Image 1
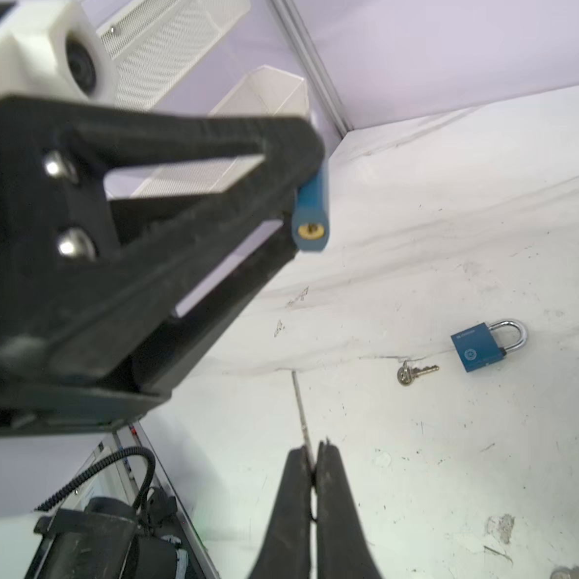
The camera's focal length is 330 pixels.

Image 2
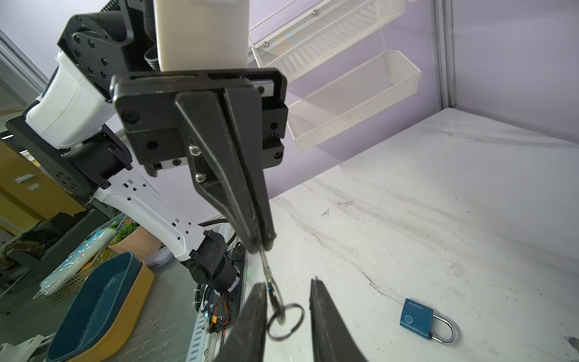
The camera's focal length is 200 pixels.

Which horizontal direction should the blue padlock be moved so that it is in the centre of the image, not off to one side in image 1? left
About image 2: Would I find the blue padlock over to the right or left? right
